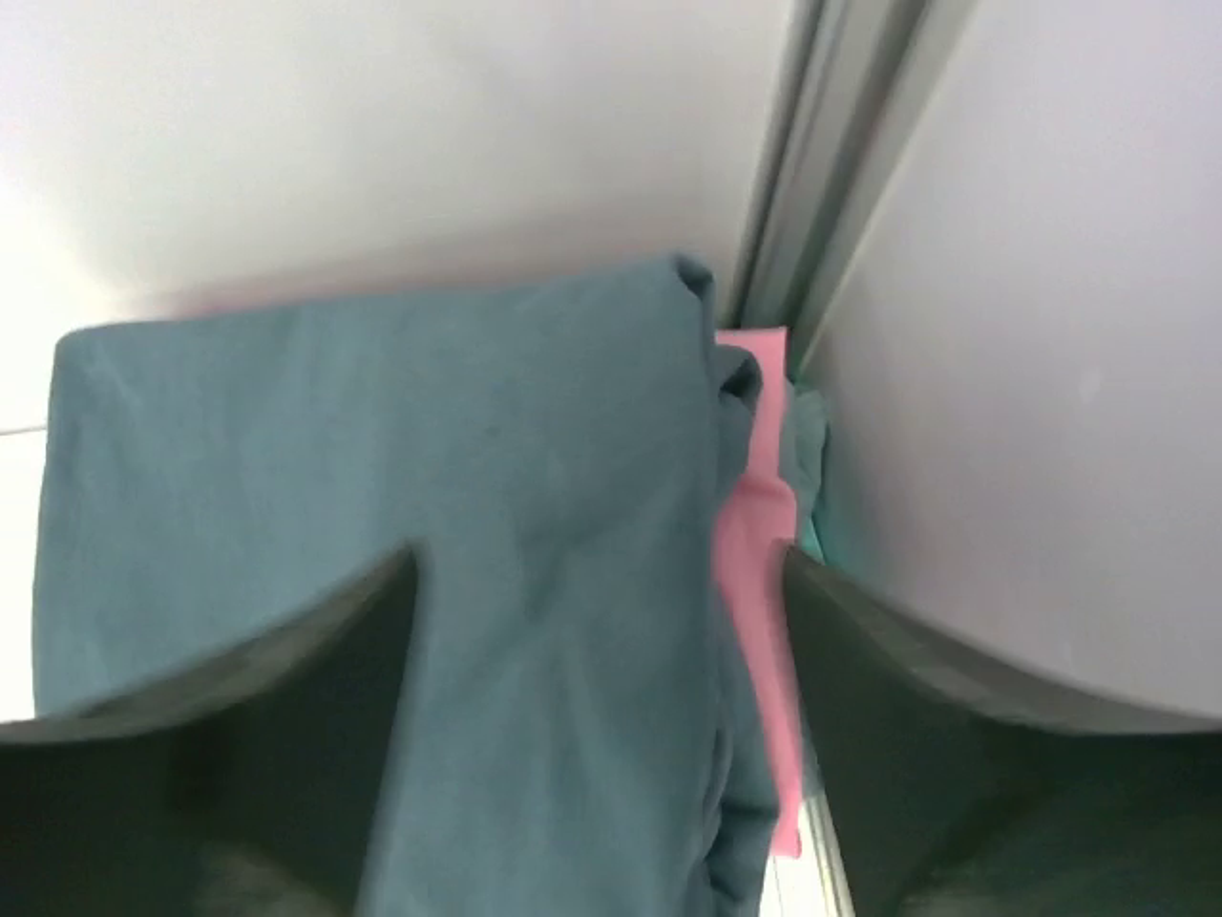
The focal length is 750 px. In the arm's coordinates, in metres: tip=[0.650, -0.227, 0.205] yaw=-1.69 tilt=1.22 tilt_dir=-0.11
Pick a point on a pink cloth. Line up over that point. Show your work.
Pink cloth: pixel (757, 524)
Spot straight below the gripper: (603, 610)
Offset right in the picture ≈ 0.043 m
Offset up in the picture ≈ 0.023 m
Picture right, in the arm's axes = (cos(yaw), sin(yaw)) = (cos(-1.69), sin(-1.69)) = (-0.119, -0.993)
Picture up, in the arm's axes = (-sin(yaw), cos(yaw)) = (0.993, -0.119)
Move = offset right × picture right + offset up × picture up = 0.043 × (-0.119, -0.993) + 0.023 × (0.993, -0.119) = (0.018, -0.045) m
Goal = tip + move = (0.650, -0.227) + (0.018, -0.045) = (0.668, -0.272) m
Length of the move = √(0.018² + (-0.045)²) = 0.048 m
Lined up before the move (within 0.02 m)? 0.048 ≥ 0.02, so no
